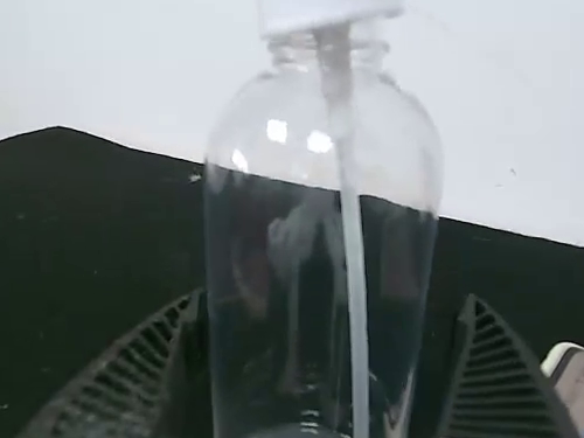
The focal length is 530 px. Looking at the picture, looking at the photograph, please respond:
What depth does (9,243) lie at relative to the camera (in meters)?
0.242

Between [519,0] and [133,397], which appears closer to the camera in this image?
[133,397]

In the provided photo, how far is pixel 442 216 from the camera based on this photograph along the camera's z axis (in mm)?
291

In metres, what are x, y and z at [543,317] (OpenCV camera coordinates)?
(0.093, 0.036, 0.202)

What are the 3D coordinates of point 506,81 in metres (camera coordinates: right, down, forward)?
(0.106, -0.068, 0.269)

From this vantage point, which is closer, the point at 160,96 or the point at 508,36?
the point at 508,36

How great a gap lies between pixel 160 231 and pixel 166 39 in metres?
0.167

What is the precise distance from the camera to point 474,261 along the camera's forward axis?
9.41 inches

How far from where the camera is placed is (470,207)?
293mm

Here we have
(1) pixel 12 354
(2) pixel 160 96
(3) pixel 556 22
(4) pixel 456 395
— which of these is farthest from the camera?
(2) pixel 160 96

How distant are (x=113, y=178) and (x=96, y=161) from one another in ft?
0.113

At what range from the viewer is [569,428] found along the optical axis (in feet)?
0.285

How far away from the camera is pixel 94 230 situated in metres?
0.257

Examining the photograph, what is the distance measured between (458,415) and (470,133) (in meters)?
0.221

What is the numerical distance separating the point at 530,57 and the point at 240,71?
16.7 centimetres

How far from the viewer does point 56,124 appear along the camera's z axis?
44.5cm

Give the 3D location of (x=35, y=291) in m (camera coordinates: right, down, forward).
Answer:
(-0.102, 0.029, 0.208)

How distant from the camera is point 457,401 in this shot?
92 mm

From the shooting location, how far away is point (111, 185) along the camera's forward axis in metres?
0.309

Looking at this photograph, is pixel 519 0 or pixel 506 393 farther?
pixel 519 0

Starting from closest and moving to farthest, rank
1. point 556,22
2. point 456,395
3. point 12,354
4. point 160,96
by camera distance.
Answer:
point 456,395, point 12,354, point 556,22, point 160,96

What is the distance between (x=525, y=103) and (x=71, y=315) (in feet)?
0.750
